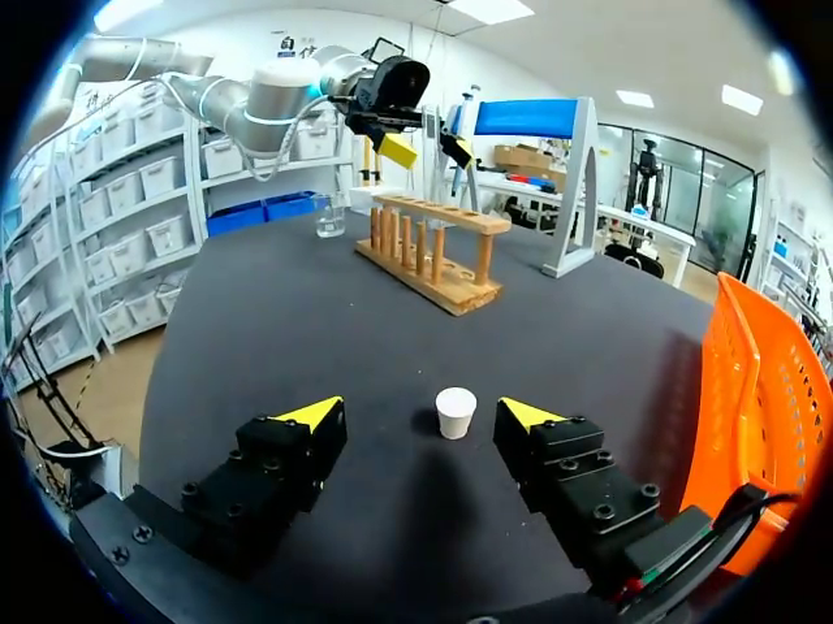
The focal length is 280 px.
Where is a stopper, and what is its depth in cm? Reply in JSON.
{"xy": [457, 412], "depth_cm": 13.0}
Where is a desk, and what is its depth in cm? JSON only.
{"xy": [326, 300], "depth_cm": 28.1}
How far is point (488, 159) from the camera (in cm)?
316.4
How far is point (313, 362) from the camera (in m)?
0.197
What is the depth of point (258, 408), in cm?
15.1
